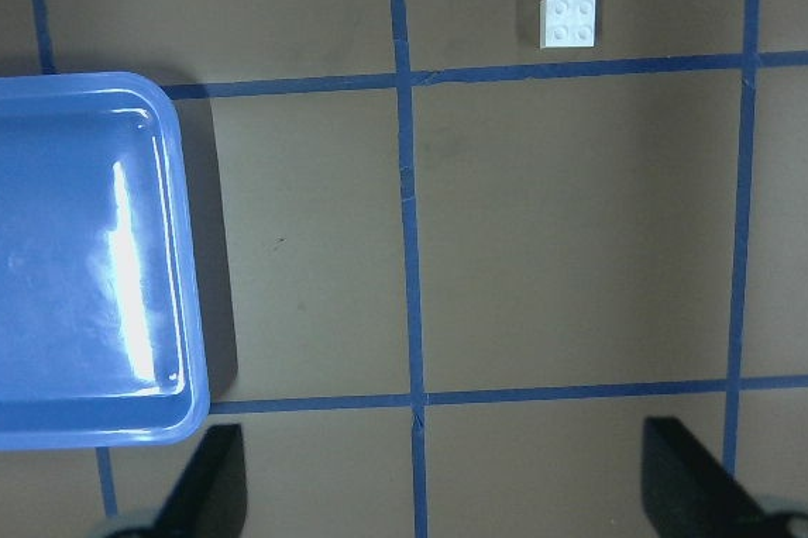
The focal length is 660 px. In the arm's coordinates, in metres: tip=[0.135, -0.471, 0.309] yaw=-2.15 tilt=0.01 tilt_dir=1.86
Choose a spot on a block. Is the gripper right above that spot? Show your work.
Block: at (567, 16)
Spot straight below the gripper: (410, 229)
Offset right in the image ≈ 0.104 m
Offset up in the image ≈ 0.144 m
Image right, in the arm's axes = (cos(yaw), sin(yaw)) = (cos(-2.15), sin(-2.15)) = (-0.547, -0.837)
Image up, in the arm's axes = (-sin(yaw), cos(yaw)) = (0.837, -0.547)
Move = offset right × image right + offset up × image up = 0.104 × (-0.547, -0.837) + 0.144 × (0.837, -0.547) = (0.064, -0.166) m
Target = tip + move = (0.135, -0.471) + (0.064, -0.166) = (0.199, -0.637) m
Length of the move = √(0.064² + (-0.166)²) = 0.178 m
Lined up (within 0.02 m)? 0.178 ≥ 0.02, so no
